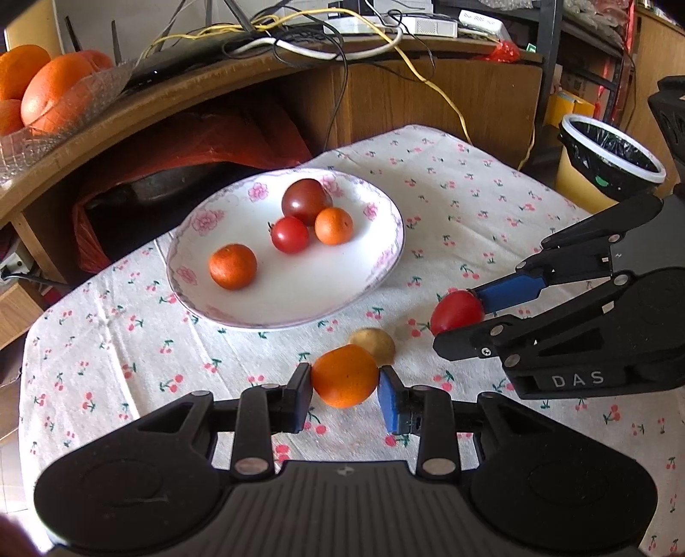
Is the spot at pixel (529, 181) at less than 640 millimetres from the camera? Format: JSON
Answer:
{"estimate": true}
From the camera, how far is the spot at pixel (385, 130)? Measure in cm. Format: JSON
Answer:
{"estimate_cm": 38}
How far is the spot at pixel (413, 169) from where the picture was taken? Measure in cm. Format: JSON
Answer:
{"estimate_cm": 33}
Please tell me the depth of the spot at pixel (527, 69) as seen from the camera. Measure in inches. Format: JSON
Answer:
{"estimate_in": 15}
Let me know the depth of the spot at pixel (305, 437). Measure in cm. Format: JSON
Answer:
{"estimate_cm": 16}
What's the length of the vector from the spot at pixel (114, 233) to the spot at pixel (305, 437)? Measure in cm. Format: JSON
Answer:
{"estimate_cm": 34}
